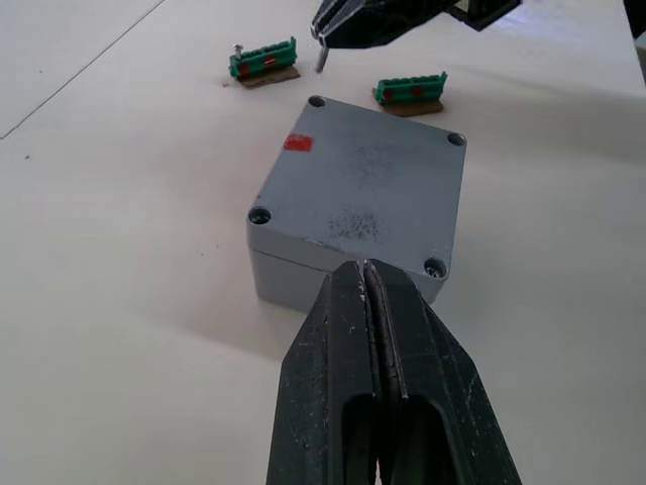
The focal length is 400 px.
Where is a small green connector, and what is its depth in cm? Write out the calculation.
Pixel: (427, 88)
Edge pixels: (374, 94), (443, 85)
Size in the image = √((443 - 374)² + (94 - 85)²) = 70 px
Physical size ≈ 4.2 cm
Distance = focal length · physical size / size in the image = 400 · 4.2 / 70 = 24.0 cm
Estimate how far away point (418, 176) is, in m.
0.140
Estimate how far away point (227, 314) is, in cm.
15.1
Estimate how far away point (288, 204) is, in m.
0.126
